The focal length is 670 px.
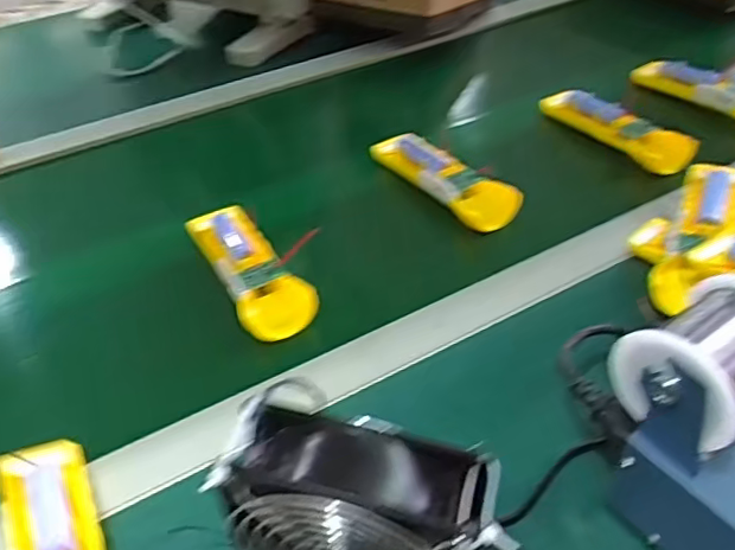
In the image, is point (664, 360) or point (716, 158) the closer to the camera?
point (664, 360)

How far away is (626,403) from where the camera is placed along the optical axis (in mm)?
357

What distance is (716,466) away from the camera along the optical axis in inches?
13.55

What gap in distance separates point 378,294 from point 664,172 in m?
0.303

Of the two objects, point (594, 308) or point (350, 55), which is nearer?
point (594, 308)

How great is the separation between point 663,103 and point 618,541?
565mm

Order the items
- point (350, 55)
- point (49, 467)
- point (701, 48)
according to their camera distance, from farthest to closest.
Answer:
point (701, 48)
point (350, 55)
point (49, 467)

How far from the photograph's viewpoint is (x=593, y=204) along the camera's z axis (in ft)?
2.344

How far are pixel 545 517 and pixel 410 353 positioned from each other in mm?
147

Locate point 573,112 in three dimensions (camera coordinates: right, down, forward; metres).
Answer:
(0.213, -0.169, 0.699)

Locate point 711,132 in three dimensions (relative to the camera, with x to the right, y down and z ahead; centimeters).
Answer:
(37.0, -15.4, 72.5)

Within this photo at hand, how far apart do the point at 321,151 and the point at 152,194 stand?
0.847 ft

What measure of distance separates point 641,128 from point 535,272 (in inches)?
8.76

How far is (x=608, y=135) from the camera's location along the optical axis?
2.222ft

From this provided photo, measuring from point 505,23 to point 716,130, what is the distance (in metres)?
0.318

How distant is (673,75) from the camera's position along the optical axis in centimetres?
74.6

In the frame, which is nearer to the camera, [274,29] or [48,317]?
[274,29]

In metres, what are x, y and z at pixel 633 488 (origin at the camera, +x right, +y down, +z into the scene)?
(0.146, 0.118, 0.370)

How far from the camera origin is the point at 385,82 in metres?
0.932

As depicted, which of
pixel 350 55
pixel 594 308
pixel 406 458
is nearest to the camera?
pixel 406 458

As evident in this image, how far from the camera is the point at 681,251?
1.579 feet

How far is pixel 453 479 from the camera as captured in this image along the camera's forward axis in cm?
30.1

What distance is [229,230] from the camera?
577 mm
